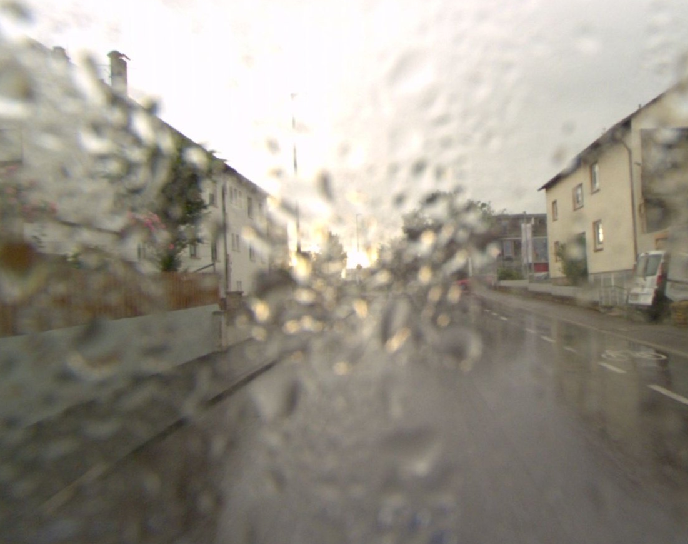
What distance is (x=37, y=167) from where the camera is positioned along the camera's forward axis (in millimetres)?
19042

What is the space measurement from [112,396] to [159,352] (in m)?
1.45

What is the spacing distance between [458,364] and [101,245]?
10.8 meters

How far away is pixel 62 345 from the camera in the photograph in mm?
6940

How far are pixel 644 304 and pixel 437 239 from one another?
46.3 m

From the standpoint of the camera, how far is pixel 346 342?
14253 millimetres

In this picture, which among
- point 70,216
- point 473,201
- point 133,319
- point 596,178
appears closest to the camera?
point 133,319

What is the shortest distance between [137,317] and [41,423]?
103 inches

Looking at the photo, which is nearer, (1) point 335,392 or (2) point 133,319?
(1) point 335,392

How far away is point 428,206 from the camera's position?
6222cm

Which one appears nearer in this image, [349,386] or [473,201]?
[349,386]

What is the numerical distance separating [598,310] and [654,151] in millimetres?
8677

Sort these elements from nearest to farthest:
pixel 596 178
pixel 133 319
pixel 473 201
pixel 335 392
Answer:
pixel 335 392 < pixel 133 319 < pixel 596 178 < pixel 473 201

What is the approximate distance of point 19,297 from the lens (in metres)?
6.29

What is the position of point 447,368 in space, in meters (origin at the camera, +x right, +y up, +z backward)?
(1.81, -1.65, -9.49)

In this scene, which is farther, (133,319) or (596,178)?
(596,178)

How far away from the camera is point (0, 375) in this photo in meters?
5.94

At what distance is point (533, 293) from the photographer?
2844 centimetres

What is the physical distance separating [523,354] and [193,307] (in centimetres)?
628

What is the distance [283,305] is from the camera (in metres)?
18.6

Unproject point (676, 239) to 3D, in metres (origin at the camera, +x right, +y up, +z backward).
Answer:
(10.58, 1.03, -16.87)

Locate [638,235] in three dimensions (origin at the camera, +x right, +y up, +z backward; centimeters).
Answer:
(1175, 144, -2123)

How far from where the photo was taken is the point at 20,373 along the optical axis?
20.4 feet
